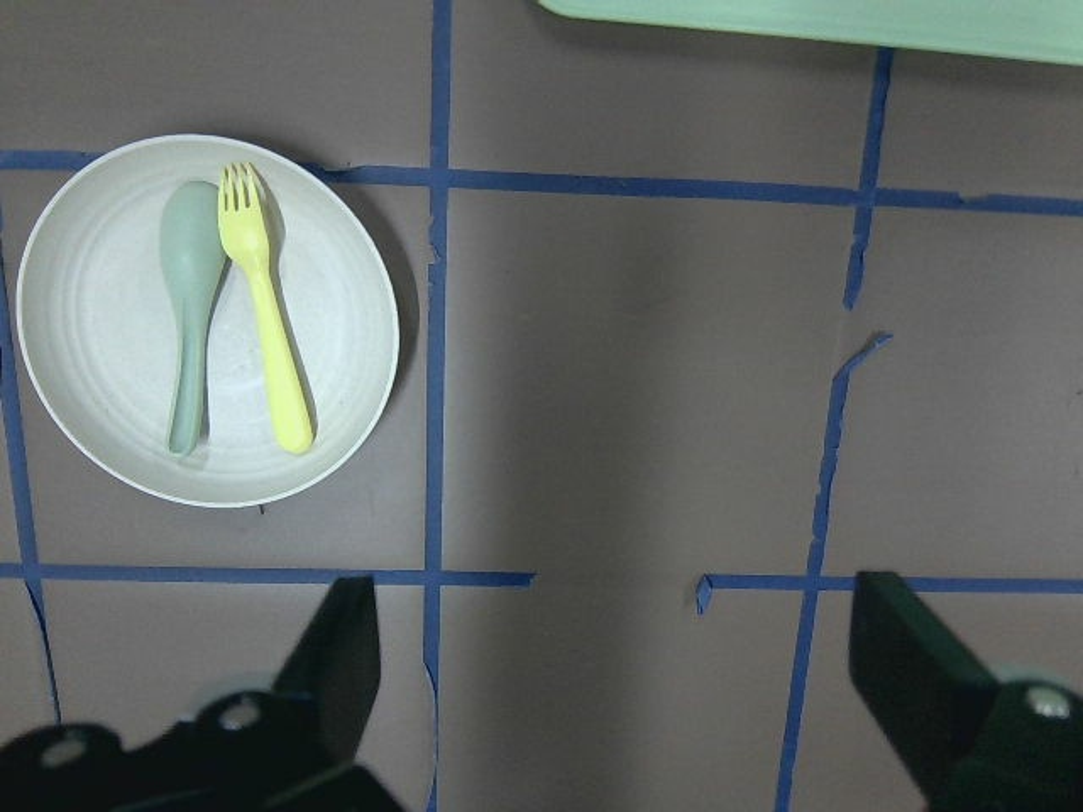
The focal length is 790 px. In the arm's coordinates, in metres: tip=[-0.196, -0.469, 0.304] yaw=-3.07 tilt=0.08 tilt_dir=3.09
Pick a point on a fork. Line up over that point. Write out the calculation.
Fork: at (242, 227)
Where the gripper would land: (546, 357)
Offset right in the image ~ -0.158 m
Offset up in the image ~ 0.076 m
Image right, in the arm's axes = (cos(yaw), sin(yaw)) = (cos(-3.07), sin(-3.07)) = (-0.997, -0.072)
Image up, in the arm's axes = (-sin(yaw), cos(yaw)) = (0.072, -0.997)
Move = offset right * image right + offset up * image up = -0.158 * (-0.997, -0.072) + 0.076 * (0.072, -0.997) = (0.163, -0.064) m
Target = tip + move = (-0.196, -0.469) + (0.163, -0.064) = (-0.033, -0.533) m
Distance to move = sqrt(0.163**2 + (-0.064)**2) = 0.175 m
Lined up before moving (within 0.02 m)? 0.175 >= 0.02, so no
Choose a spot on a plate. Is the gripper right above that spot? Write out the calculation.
Plate: at (92, 300)
Where the gripper would land: (546, 357)
Offset right in the image ~ -0.248 m
Offset up in the image ~ 0.039 m
Image right, in the arm's axes = (cos(yaw), sin(yaw)) = (cos(-3.07), sin(-3.07)) = (-0.997, -0.072)
Image up, in the arm's axes = (-sin(yaw), cos(yaw)) = (0.072, -0.997)
Move = offset right * image right + offset up * image up = -0.248 * (-0.997, -0.072) + 0.039 * (0.072, -0.997) = (0.250, -0.021) m
Target = tip + move = (-0.196, -0.469) + (0.250, -0.021) = (0.054, -0.490) m
Distance to move = sqrt(0.250**2 + (-0.021)**2) = 0.251 m
Lined up (within 0.02 m)? 0.251 >= 0.02, so no
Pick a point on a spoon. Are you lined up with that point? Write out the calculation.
Spoon: at (193, 257)
Where the gripper would land: (546, 357)
Offset right in the image ~ -0.186 m
Offset up in the image ~ 0.061 m
Image right, in the arm's axes = (cos(yaw), sin(yaw)) = (cos(-3.07), sin(-3.07)) = (-0.997, -0.072)
Image up, in the arm's axes = (-sin(yaw), cos(yaw)) = (0.072, -0.997)
Move = offset right * image right + offset up * image up = -0.186 * (-0.997, -0.072) + 0.061 * (0.072, -0.997) = (0.190, -0.047) m
Target = tip + move = (-0.196, -0.469) + (0.190, -0.047) = (-0.006, -0.516) m
Distance to move = sqrt(0.190**2 + (-0.047)**2) = 0.196 m
Lined up (within 0.02 m)? 0.196 >= 0.02, so no
